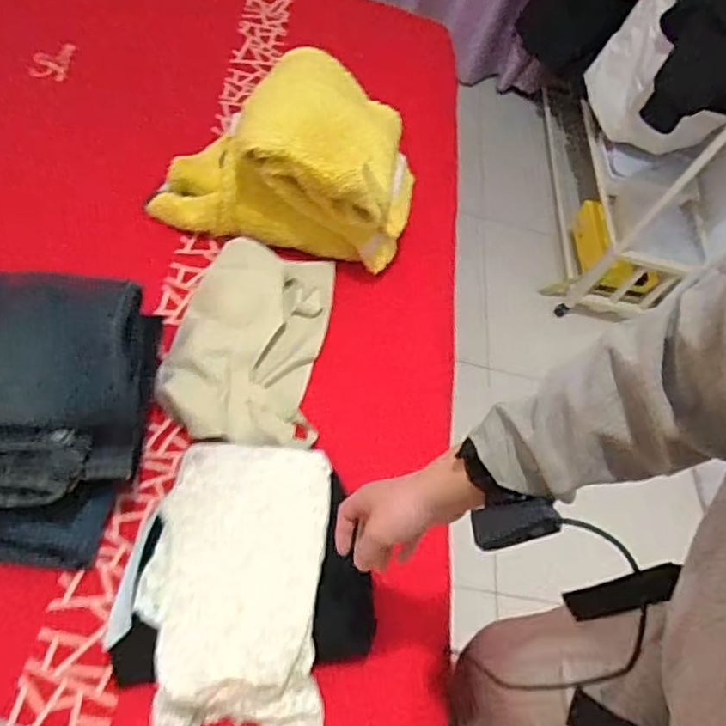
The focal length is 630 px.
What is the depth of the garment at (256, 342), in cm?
104.3
